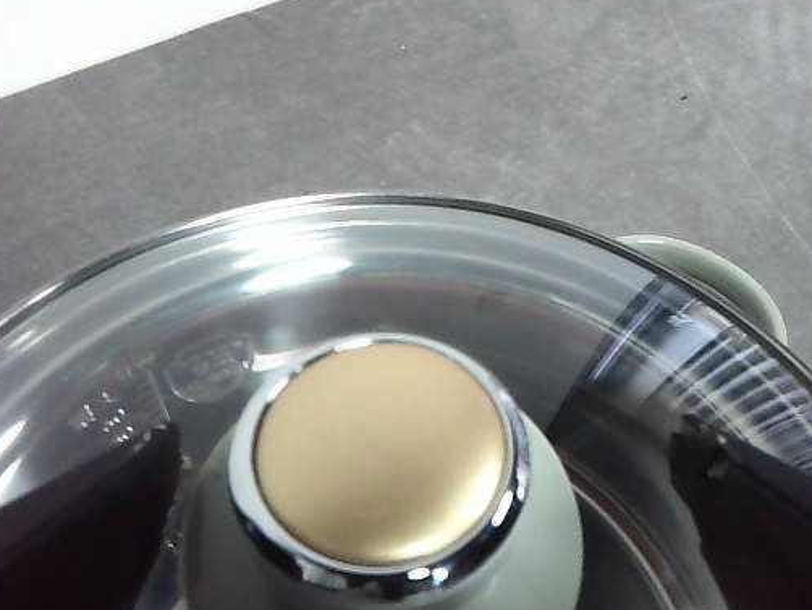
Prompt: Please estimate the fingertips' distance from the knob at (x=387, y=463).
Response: Roughly 1.0 in

